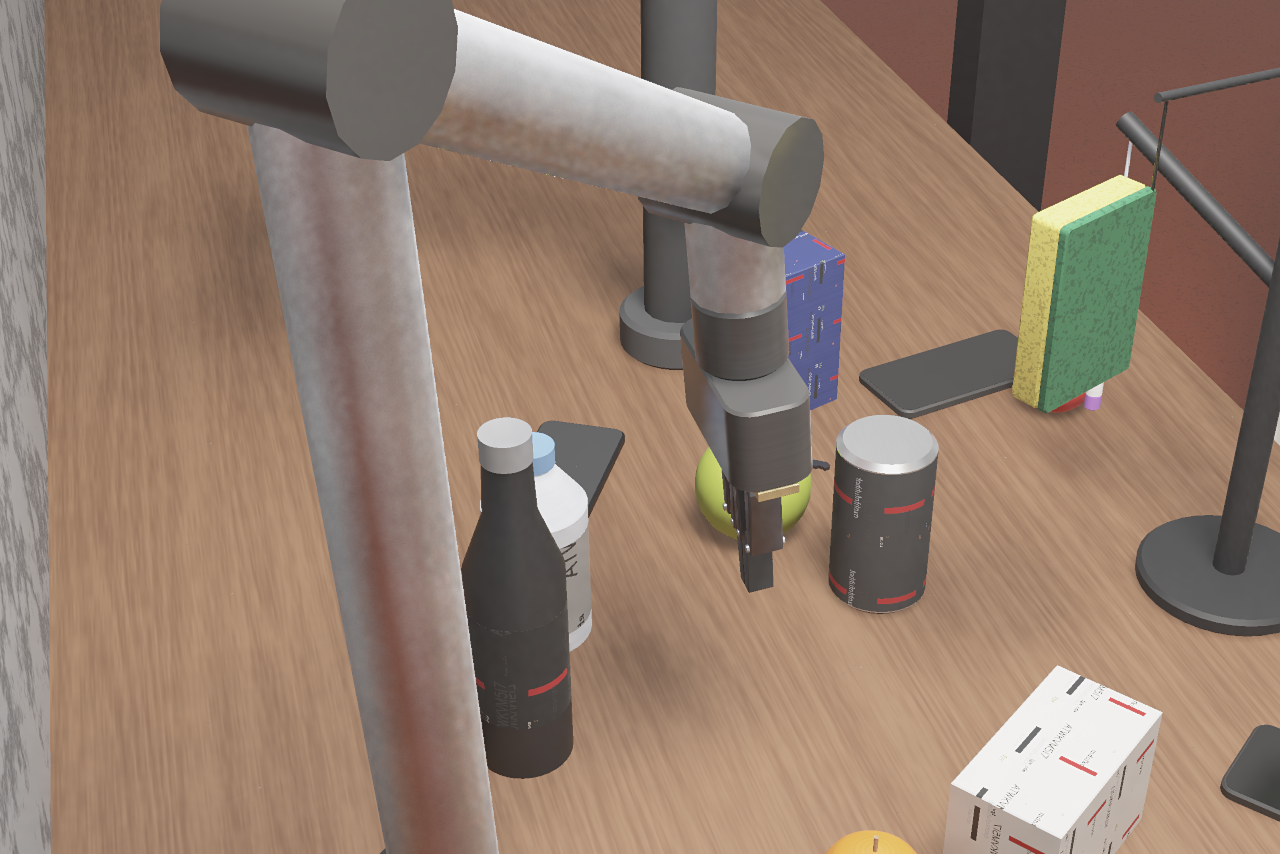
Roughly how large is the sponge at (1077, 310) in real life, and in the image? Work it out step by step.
Actual size ≈ 12.1 cm
Edge pixels: (1063, 403), (1097, 185)
Apparent size = √((1097 - 1063)² + (403 - 185)²) = 221 px
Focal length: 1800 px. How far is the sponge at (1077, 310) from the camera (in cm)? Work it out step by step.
Distance = focal length × actual size / apparent size = 1800 × 12.1 / 221 = 98.6 cm
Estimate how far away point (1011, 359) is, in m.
1.46
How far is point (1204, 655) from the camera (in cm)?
117.0
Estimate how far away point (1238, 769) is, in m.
1.07
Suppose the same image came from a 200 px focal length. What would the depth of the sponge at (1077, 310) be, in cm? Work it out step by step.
Distance = focal length × actual size / apparent size = 200 × 12.1 / 221 = 11.0 cm
